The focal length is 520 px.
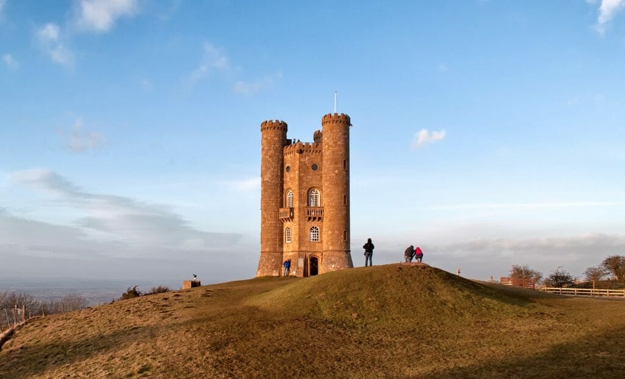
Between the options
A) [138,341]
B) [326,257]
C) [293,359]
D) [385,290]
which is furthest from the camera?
[326,257]

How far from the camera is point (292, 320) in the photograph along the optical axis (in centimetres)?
2792

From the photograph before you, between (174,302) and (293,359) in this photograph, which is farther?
(174,302)

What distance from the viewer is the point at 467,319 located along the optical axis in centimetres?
2858

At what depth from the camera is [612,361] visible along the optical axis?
2069 centimetres

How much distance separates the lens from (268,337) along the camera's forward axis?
2517cm

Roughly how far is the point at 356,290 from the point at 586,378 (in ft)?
50.0

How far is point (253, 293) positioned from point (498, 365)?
22.3 metres

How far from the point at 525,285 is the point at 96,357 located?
47.6 metres

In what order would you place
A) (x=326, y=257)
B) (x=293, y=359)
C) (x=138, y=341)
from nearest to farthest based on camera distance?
1. (x=293, y=359)
2. (x=138, y=341)
3. (x=326, y=257)

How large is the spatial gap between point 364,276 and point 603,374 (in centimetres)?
1714

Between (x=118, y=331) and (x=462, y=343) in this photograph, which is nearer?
(x=462, y=343)

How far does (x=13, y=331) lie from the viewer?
36469 mm

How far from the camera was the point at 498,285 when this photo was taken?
45875 millimetres

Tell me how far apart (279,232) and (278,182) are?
571 centimetres

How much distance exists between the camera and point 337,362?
22.2m

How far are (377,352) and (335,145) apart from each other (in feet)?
116

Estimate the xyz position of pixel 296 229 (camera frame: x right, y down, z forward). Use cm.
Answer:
(-178, 437, 5697)

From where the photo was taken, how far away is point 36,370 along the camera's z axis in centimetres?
2600

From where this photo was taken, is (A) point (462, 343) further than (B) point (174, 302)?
No

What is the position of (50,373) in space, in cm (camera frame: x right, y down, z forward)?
(-1264, 889, 2495)

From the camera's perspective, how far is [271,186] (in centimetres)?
5922

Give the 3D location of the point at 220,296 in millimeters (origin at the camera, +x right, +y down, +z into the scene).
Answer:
(-7042, 8134, 39406)
